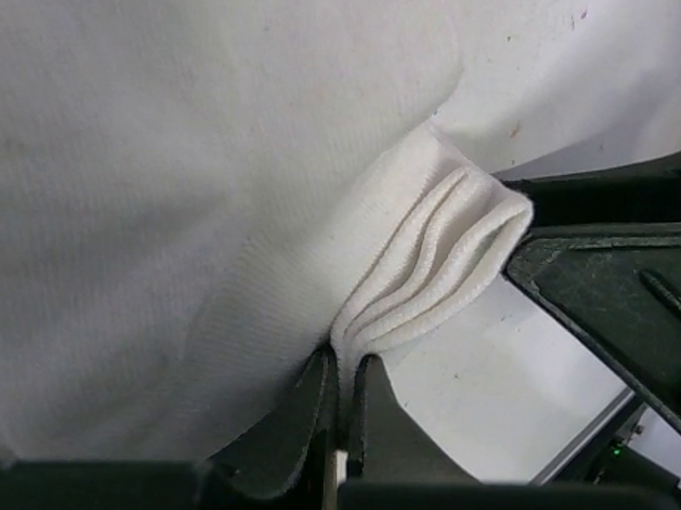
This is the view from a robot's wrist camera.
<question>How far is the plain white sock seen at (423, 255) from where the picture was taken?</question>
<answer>0.149 m.</answer>
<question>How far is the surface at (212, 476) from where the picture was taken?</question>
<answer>0.039 m.</answer>
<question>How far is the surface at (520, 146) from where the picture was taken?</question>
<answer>0.182 m.</answer>
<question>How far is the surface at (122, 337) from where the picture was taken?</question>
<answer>0.101 m.</answer>
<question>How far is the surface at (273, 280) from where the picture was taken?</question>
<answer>0.125 m.</answer>
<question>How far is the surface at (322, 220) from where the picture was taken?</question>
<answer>0.128 m.</answer>
